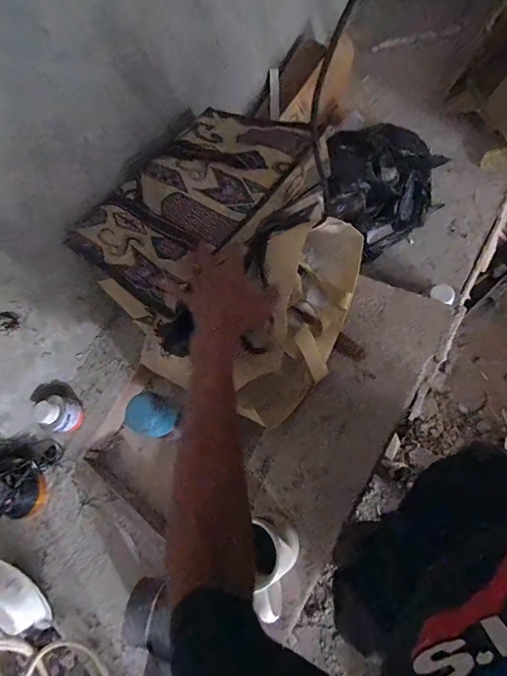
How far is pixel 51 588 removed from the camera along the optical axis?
2.181 ft

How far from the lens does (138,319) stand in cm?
62.8

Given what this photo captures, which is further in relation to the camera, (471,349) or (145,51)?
(471,349)

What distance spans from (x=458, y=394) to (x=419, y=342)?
2.761 ft

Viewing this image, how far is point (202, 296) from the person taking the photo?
1.878 feet

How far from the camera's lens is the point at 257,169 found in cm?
57.1

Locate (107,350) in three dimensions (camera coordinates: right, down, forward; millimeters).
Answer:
(-315, 27, 810)

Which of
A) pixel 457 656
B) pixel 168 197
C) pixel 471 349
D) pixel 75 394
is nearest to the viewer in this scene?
pixel 457 656

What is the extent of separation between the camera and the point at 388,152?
735 millimetres

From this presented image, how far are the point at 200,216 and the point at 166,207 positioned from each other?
0.07m

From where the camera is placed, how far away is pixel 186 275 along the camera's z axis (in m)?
0.56

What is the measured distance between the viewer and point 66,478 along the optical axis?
73.2cm

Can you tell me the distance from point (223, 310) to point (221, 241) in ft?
0.34

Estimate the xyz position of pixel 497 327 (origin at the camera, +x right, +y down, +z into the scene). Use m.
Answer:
(0.843, -0.037, 1.301)

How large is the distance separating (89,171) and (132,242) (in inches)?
6.79

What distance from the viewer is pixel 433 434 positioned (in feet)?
4.24

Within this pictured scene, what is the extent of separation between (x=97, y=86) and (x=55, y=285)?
1.140 ft

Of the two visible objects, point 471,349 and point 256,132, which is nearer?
point 256,132

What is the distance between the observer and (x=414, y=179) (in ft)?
2.45

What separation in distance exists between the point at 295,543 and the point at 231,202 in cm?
51.1

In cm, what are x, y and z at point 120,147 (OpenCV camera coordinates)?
(-24.6, -35.1, 69.5)

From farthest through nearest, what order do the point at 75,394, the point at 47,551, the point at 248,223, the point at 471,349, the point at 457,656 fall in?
the point at 471,349 → the point at 75,394 → the point at 47,551 → the point at 248,223 → the point at 457,656

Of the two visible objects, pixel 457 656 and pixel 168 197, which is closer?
pixel 457 656
